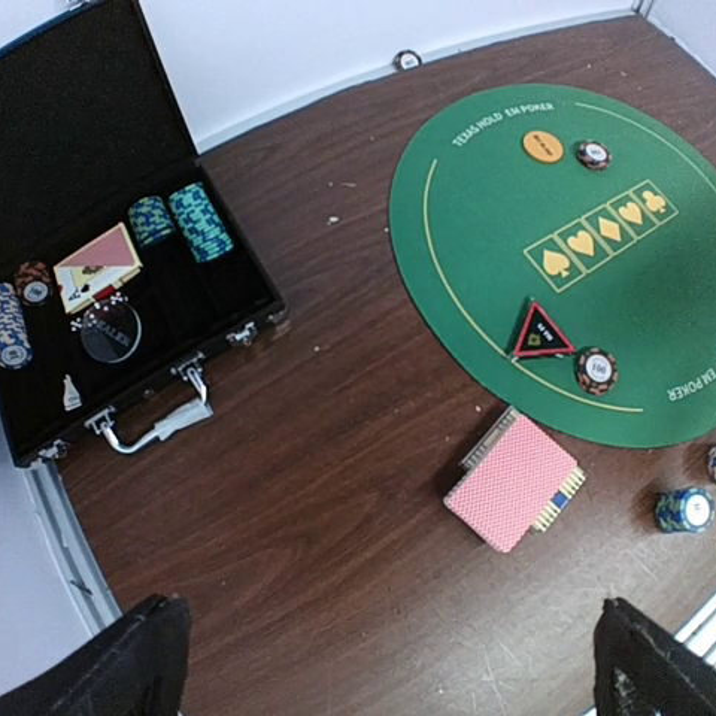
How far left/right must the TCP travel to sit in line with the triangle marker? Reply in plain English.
Laterally, the triangle marker lies away from the gripper tips by 14.3 cm to the right.

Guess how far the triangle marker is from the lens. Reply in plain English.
The triangle marker appears at a camera distance of 44.4 cm.

